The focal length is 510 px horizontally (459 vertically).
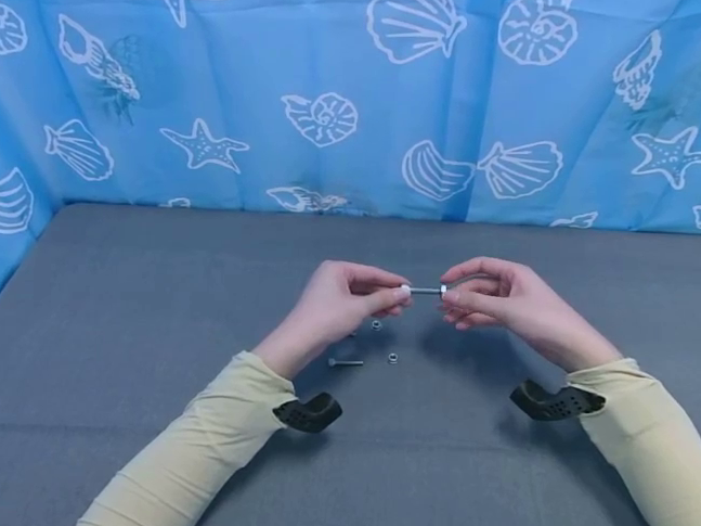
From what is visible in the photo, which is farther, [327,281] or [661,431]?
[327,281]

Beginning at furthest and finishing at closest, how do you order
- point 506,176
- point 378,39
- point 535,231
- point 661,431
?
point 535,231
point 506,176
point 378,39
point 661,431

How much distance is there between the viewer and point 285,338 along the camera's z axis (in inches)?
16.61

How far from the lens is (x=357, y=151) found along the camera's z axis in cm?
63.2

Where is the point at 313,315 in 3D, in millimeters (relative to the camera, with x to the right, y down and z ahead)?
(-31, 49, 434)

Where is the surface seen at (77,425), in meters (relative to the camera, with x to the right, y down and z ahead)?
(-0.263, 0.175, 0.499)

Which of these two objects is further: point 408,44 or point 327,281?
point 408,44

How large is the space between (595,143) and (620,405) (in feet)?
1.122

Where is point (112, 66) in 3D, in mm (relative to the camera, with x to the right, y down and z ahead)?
(-260, -239, 565)

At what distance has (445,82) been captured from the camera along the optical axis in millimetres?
537

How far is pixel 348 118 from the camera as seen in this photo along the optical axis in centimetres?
59.5

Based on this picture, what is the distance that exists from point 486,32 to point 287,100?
0.222 meters

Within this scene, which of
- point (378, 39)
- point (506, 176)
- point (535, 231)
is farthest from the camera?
point (535, 231)

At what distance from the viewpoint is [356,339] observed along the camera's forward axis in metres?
0.570

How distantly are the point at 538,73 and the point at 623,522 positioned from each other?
0.471m

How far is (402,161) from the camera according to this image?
2.083 feet

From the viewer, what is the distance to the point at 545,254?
0.647 m

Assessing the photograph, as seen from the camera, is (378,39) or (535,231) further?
(535,231)

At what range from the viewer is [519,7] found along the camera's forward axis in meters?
0.480

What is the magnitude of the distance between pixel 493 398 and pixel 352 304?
194mm

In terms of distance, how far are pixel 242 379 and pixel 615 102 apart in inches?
18.98

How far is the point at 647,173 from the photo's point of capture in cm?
61.2

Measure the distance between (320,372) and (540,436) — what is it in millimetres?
224
